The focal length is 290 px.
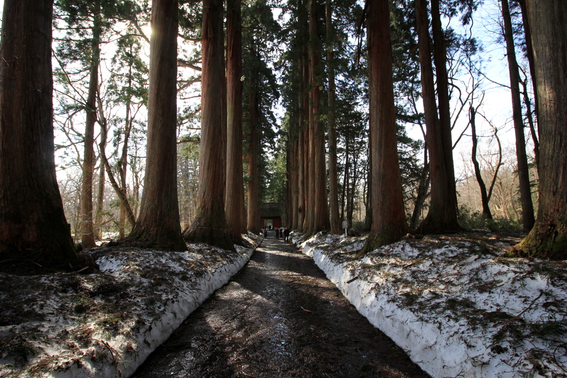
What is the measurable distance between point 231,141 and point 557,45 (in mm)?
12008

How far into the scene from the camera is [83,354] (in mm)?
2489

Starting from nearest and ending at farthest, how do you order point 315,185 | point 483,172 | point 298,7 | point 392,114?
point 392,114, point 298,7, point 315,185, point 483,172

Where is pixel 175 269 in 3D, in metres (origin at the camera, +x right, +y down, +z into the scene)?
(-1.99, 1.49, 5.41)

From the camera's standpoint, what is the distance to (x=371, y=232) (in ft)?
25.6

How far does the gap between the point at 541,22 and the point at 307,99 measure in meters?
16.2

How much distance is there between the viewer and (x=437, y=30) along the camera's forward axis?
38.1 feet

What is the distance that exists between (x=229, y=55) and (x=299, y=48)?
173 inches

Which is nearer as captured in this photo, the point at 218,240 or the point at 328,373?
the point at 328,373

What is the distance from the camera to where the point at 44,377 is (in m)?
2.12

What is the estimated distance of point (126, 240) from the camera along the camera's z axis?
664 centimetres

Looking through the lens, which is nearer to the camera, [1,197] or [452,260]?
[1,197]

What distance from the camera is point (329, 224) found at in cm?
1659

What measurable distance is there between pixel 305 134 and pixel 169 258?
64.9ft

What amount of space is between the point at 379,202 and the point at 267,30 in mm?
12060

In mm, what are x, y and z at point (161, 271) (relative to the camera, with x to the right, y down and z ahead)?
(-2095, 1421, 5065)

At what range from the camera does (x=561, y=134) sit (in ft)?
13.0

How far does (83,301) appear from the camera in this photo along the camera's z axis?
331 centimetres

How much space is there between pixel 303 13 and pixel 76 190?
13.2m

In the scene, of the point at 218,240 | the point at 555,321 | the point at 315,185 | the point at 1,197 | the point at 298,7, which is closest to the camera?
the point at 555,321

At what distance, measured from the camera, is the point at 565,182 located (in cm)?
388

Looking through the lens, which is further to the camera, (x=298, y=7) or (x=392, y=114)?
(x=298, y=7)

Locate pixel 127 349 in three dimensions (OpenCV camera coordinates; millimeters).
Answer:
(-1539, 1578, 2895)
